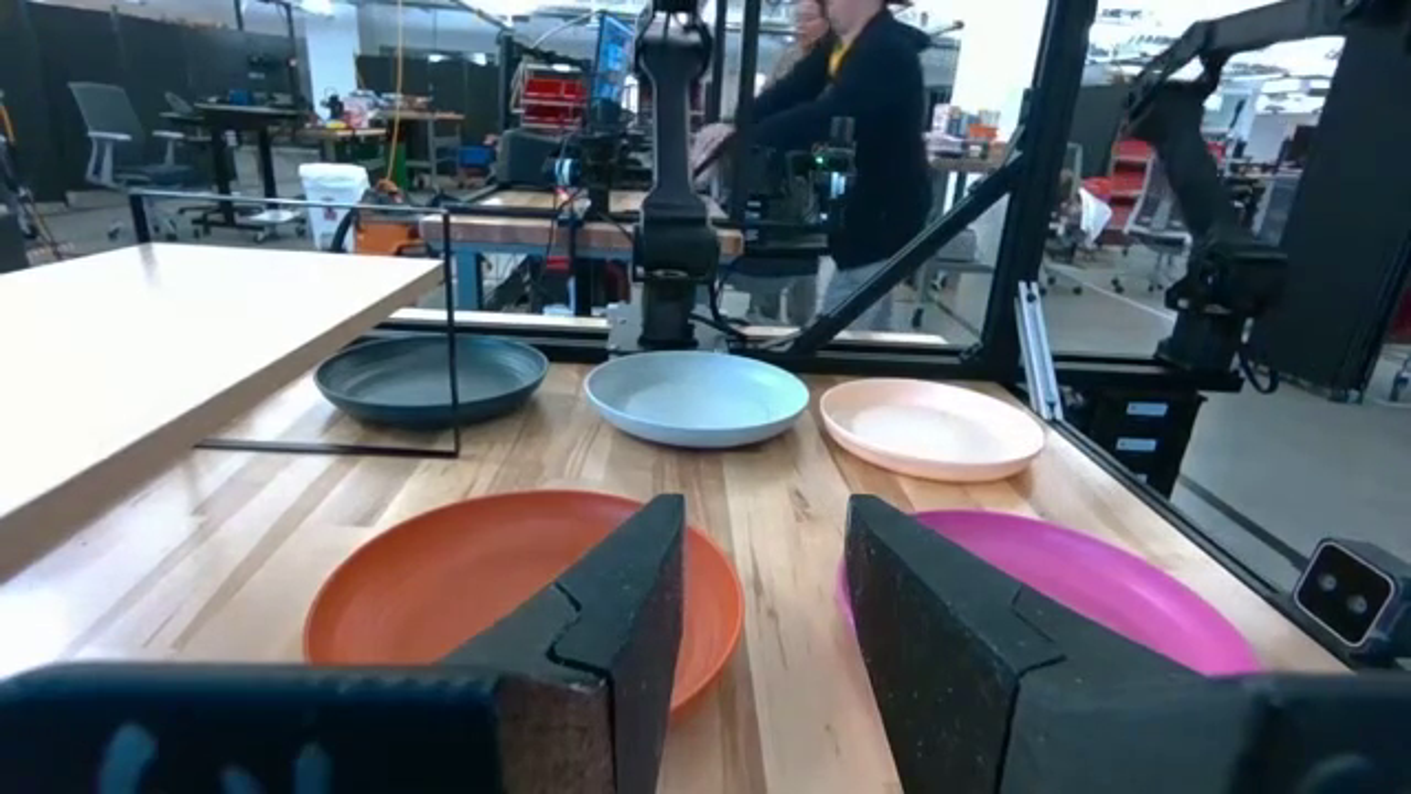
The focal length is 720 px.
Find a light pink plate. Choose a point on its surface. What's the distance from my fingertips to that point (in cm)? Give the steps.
Where the fingertips would meet: pixel (776, 527), depth ~ 11.0 cm
Light pink plate: pixel (922, 428), depth ~ 64.1 cm
Ahead = object depth - fingertip depth = 64.1 - 11.0 = 53.1 cm
Right of the fingertips ~ 18.1 cm
Down from the fingertips ~ 0.4 cm
Straight-line distance = sqrt(ahead**2 + right**2 + down**2) = sqrt(53.1**2 + 18.1**2 + 0.4**2) = 56.1 cm
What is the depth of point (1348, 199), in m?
3.07
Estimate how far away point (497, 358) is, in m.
0.70
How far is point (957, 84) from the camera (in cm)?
466.8
